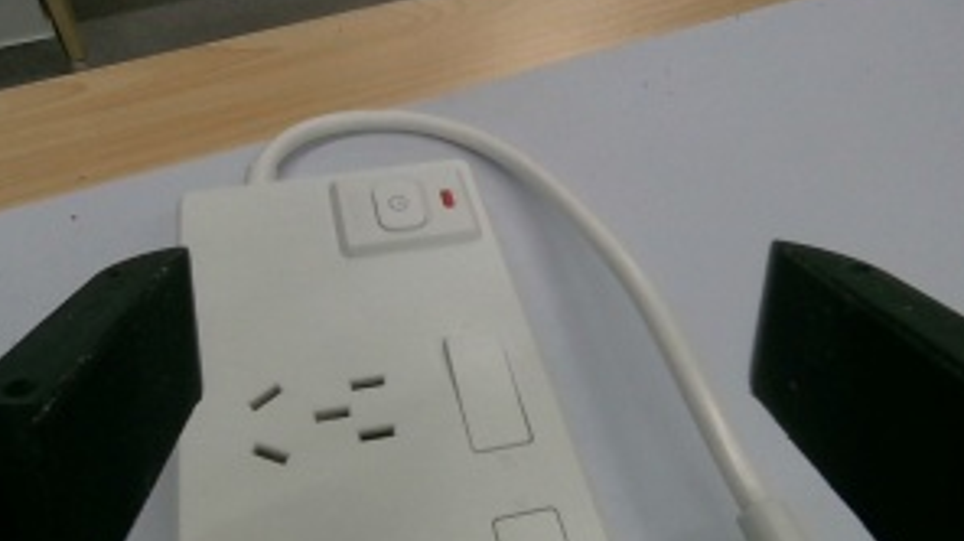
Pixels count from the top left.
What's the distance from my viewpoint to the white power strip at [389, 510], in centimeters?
15 centimeters
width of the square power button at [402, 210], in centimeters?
4 centimeters
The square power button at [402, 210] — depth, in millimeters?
196 millimeters
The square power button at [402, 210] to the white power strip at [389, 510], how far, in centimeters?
8 centimeters
